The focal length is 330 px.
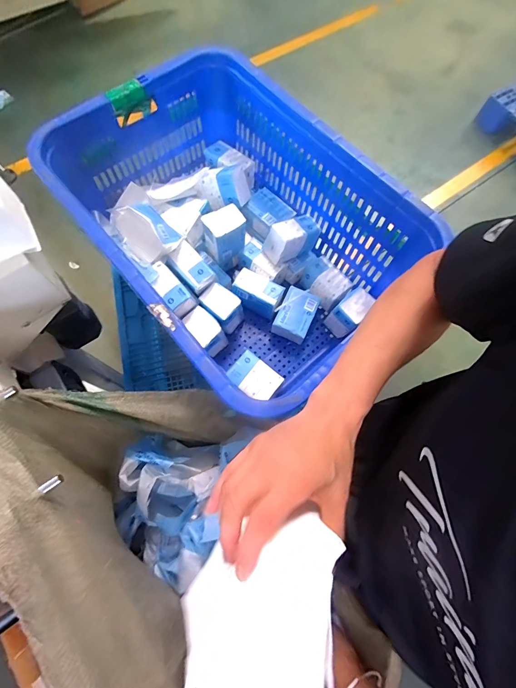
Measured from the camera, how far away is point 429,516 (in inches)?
8.10

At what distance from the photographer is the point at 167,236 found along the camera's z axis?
749mm

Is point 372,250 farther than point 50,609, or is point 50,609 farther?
point 372,250

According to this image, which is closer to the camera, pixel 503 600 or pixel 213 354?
pixel 503 600

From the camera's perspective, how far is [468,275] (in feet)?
0.828

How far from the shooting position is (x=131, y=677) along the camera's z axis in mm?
354

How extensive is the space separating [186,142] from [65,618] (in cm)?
94.0

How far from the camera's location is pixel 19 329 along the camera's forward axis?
532mm

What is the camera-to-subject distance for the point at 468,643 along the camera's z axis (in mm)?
185

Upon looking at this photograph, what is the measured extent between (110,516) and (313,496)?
0.437m

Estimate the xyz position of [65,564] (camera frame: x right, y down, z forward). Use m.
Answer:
(-0.211, 0.242, 0.365)

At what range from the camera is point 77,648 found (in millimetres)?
326

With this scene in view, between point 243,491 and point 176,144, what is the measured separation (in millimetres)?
870

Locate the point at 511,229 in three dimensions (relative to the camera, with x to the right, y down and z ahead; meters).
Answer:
(0.178, -0.080, 0.233)

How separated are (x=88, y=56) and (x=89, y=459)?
242.4 centimetres

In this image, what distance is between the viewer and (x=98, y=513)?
50.1 cm

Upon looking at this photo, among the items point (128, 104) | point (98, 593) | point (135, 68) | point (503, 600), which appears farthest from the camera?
point (135, 68)

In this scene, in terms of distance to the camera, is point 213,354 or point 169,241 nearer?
point 169,241

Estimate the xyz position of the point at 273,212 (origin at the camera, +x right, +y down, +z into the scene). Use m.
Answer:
(0.039, -0.340, 0.861)

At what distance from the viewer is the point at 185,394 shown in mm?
583

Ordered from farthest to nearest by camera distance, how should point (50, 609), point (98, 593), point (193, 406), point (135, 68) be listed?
1. point (135, 68)
2. point (193, 406)
3. point (98, 593)
4. point (50, 609)

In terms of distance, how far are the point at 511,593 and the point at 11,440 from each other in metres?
0.486

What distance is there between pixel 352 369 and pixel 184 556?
0.470m
